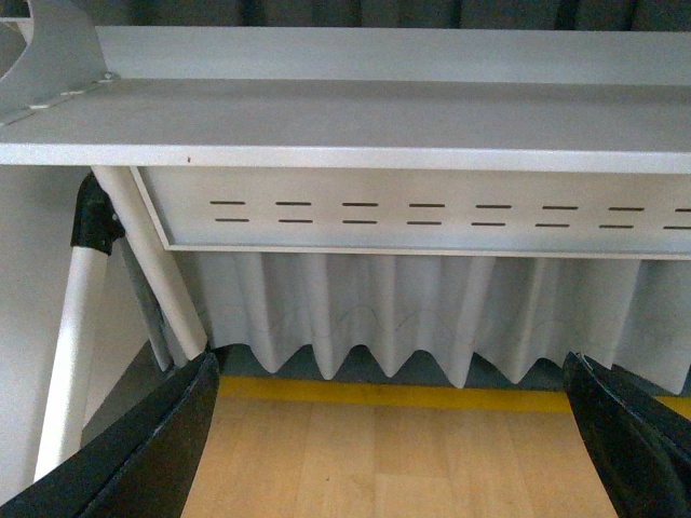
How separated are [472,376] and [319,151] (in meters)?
0.580

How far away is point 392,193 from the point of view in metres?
0.545

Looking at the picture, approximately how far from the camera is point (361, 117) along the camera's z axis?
452 millimetres

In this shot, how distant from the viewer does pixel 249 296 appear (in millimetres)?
710

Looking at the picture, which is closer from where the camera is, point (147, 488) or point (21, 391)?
point (147, 488)

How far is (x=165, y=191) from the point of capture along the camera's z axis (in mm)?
529

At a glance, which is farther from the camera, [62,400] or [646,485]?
[62,400]

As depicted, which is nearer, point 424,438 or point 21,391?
point 21,391

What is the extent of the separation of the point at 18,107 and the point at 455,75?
456mm

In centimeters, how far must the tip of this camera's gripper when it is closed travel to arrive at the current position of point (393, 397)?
71.9

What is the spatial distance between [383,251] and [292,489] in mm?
382

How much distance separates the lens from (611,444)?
8.2 cm

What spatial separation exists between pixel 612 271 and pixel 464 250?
233 millimetres

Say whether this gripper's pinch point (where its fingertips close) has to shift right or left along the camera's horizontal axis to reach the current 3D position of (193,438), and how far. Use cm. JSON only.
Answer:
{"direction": "left", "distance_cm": 4.0}

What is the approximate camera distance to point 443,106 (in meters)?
0.470

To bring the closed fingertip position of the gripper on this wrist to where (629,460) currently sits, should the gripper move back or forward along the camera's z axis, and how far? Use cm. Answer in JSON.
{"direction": "back", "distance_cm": 2.3}

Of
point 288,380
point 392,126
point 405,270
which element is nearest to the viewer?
point 392,126

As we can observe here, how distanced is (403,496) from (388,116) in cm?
53.4

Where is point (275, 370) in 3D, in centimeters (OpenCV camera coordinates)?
(-12.8, 19.5, 79.6)

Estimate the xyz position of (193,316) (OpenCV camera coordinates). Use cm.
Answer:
(-24.4, 8.3, 69.2)

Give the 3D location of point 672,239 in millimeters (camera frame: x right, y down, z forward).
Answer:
(457, -37, 596)

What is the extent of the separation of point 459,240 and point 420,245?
0.054 m

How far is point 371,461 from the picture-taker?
682mm

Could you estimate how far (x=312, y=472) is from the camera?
26.32 inches

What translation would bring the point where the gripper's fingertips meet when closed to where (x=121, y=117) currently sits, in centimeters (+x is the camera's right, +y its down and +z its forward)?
(-23.6, -17.2, 33.3)

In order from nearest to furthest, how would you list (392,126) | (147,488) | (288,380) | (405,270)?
(147,488), (392,126), (405,270), (288,380)

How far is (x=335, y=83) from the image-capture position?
0.509m
